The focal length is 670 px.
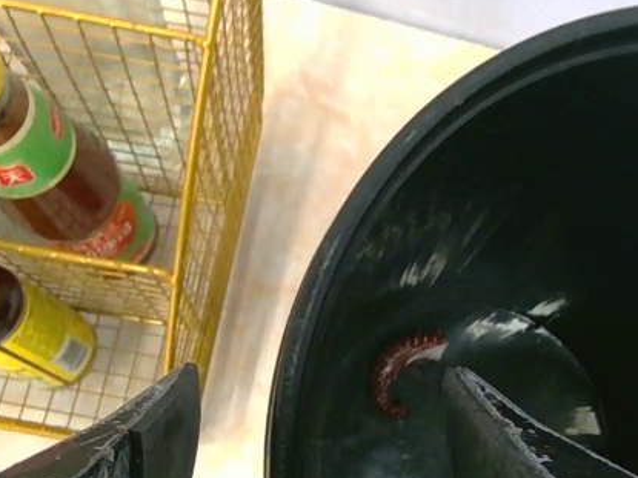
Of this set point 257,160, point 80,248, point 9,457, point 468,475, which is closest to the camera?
point 468,475

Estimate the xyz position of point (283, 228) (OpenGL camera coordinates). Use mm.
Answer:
(-23, 6, -436)

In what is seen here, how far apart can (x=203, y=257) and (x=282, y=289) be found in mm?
85

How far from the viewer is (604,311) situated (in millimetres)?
301

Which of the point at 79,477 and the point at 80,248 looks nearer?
the point at 79,477

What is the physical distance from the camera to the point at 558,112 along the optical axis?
19.6cm

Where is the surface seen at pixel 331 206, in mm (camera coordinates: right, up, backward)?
(8, 21, -442)

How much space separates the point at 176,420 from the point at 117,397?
0.989ft

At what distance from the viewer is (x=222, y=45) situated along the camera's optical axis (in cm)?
26.9

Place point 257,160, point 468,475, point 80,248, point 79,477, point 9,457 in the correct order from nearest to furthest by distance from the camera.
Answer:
point 79,477, point 468,475, point 80,248, point 9,457, point 257,160

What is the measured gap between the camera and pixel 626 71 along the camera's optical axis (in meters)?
0.18

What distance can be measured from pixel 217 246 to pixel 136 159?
7.1 cm

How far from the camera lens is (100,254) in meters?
0.33

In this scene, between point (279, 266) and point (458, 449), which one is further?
point (279, 266)

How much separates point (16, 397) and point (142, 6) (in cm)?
24.8

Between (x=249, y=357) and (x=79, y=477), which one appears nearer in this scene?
(x=79, y=477)

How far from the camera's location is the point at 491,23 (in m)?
0.47

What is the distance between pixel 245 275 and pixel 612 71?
0.28 m

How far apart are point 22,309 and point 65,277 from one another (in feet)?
0.10

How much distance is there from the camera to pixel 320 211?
0.44 metres

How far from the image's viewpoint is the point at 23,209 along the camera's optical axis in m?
0.27

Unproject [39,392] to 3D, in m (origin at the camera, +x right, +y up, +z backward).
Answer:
(-0.168, -0.093, -0.397)

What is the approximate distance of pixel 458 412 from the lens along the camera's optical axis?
0.13m
